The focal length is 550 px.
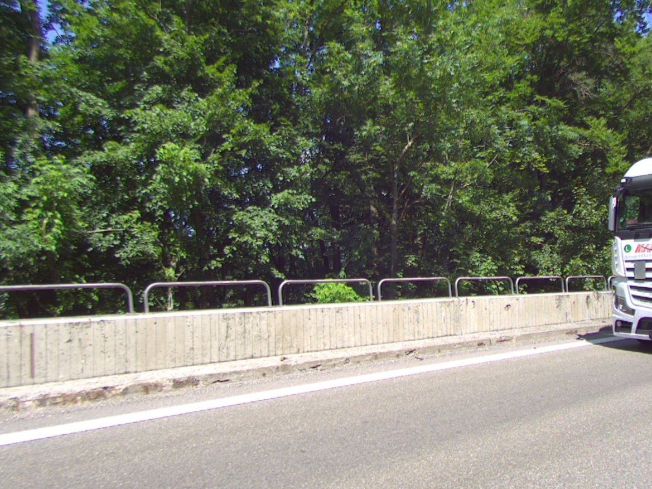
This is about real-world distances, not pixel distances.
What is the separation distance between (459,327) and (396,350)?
241cm

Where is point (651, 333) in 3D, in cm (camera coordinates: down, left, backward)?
(151, -575, -930)

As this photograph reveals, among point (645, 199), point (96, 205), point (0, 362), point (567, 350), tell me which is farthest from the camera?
point (96, 205)

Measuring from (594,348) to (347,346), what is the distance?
449 centimetres

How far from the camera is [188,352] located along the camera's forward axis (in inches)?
300

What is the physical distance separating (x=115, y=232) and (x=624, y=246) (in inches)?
438

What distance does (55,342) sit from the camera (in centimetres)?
673

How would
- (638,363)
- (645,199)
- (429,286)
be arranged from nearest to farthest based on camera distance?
(638,363) → (645,199) → (429,286)

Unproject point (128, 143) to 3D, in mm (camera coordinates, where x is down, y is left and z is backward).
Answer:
(-2309, 4672, -13728)

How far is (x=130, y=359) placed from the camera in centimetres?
719

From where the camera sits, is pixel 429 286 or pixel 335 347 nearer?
pixel 335 347

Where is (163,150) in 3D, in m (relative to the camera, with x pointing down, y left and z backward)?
(-1.91, 3.44, -12.20)

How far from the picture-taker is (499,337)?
10.4 metres

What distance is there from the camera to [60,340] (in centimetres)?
678

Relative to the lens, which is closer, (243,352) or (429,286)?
(243,352)

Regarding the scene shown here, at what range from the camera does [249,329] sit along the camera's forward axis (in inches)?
323

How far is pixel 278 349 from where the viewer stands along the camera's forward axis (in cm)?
841

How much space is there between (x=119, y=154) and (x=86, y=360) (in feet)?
27.1

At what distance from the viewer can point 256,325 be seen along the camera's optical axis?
824 cm

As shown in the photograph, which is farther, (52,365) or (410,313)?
(410,313)

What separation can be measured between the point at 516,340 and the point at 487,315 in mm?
1015

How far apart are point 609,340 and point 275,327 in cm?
674

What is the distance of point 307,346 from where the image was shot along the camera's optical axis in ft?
28.5
